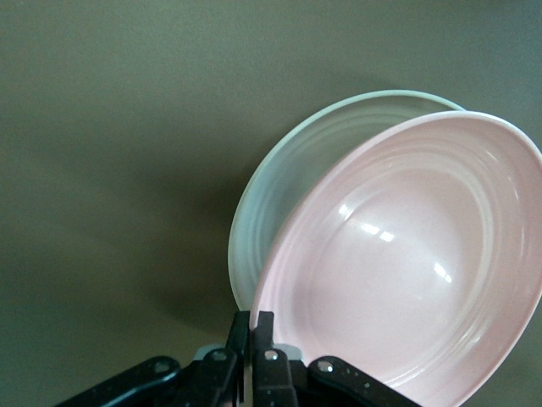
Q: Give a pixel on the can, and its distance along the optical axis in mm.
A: I'd need a view that shows the can, and this one doesn't.
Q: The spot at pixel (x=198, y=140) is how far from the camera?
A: 196mm
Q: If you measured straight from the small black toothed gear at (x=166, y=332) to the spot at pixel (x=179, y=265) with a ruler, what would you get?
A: I can't answer that: there isn't a small black toothed gear in the photo.
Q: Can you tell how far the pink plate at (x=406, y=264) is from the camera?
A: 173mm
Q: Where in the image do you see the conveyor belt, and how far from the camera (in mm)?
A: I can't find the conveyor belt in this picture.
